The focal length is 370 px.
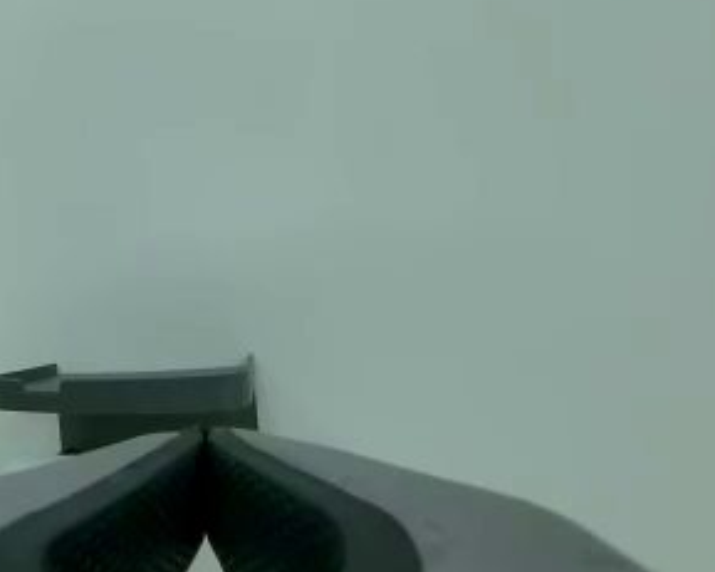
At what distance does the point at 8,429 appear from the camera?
0.757 feet

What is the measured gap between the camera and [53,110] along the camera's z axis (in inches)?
10.07

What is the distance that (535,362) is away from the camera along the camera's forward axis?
346 mm

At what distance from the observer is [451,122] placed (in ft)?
1.133

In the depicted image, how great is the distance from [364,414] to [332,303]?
0.092 meters

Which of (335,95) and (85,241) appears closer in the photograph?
(85,241)

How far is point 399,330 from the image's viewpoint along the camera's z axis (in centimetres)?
31.7

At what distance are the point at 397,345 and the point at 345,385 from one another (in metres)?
0.052

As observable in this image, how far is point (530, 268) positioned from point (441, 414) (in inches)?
5.74

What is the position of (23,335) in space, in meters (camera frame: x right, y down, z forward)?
(-0.283, 0.055, 0.239)

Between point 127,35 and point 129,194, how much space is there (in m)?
0.185

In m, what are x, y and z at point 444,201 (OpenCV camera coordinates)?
(0.076, -0.070, 0.335)

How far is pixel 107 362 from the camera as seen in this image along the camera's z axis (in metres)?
0.259

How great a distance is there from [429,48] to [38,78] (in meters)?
0.415

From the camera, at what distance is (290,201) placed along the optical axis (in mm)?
304

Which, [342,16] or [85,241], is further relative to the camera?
[342,16]

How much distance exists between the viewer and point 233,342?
285 mm

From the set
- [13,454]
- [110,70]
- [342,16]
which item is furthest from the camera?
[342,16]

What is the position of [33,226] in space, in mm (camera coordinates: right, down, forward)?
(-286, -49, 246)

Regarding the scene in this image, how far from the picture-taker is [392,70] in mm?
337

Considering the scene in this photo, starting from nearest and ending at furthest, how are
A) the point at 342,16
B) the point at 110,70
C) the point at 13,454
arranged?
the point at 13,454 → the point at 110,70 → the point at 342,16

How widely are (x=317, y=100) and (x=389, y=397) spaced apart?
0.259 meters
